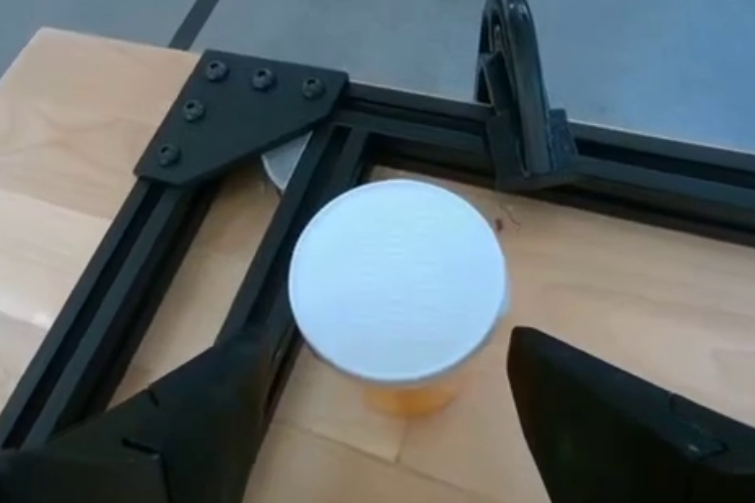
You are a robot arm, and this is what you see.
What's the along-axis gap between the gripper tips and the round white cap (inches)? 0.2 inches in the pointing direction.
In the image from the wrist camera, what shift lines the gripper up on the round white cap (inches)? You'd go 0.1 inches right and 0.6 inches up.
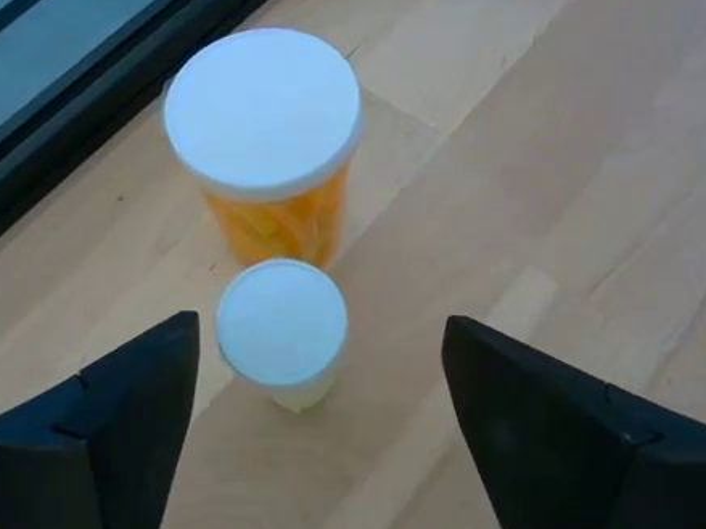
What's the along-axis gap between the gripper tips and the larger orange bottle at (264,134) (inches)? 0.9 inches in the pointing direction.
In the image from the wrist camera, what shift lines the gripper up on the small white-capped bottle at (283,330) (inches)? You'd go 0.3 inches left and 0.2 inches up.
